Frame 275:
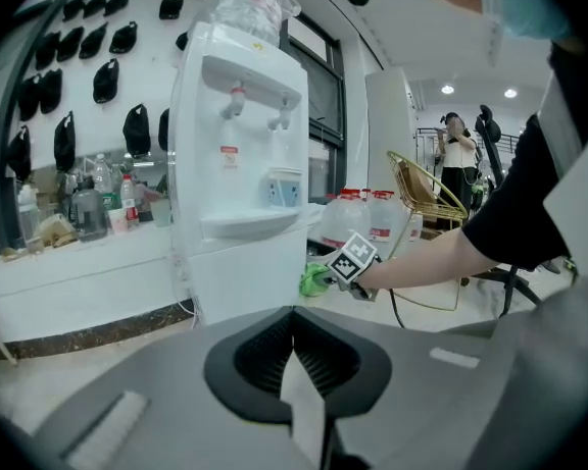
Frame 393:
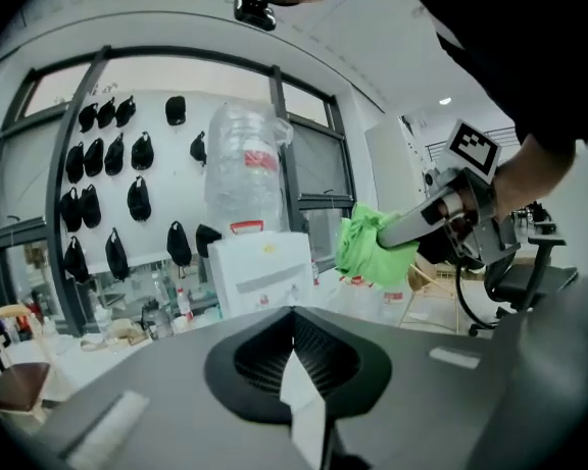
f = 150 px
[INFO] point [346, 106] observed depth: 156.5 cm.
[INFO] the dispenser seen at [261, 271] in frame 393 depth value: 41.9 cm.
